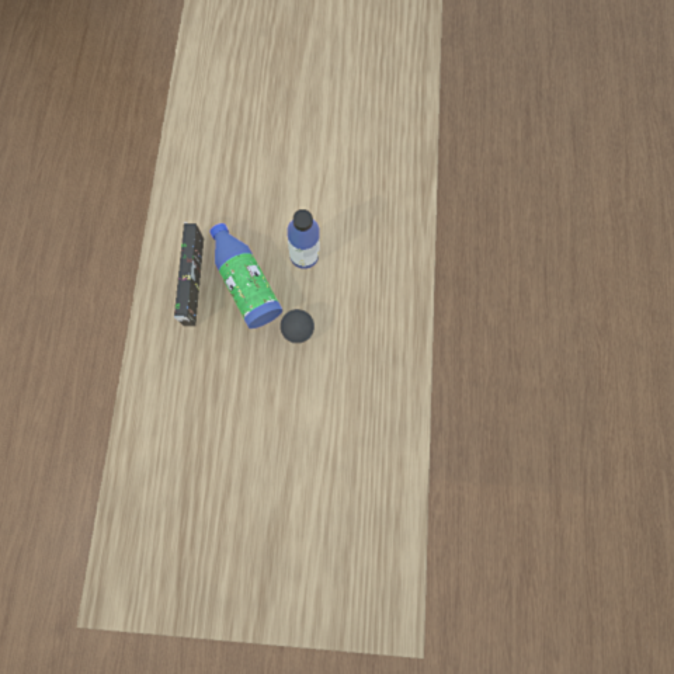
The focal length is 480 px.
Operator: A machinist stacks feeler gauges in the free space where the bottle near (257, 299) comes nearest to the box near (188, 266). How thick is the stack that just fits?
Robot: 1.7 centimetres.
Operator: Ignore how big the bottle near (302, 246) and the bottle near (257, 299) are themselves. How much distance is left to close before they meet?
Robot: 5.6 centimetres.
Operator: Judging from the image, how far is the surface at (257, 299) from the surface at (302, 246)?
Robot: 10.9 centimetres.
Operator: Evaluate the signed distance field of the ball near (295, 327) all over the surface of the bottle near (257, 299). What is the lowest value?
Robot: 0.7 centimetres.
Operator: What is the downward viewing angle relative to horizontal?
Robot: 77 deg.
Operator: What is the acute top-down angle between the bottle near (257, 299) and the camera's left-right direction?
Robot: 61 deg.
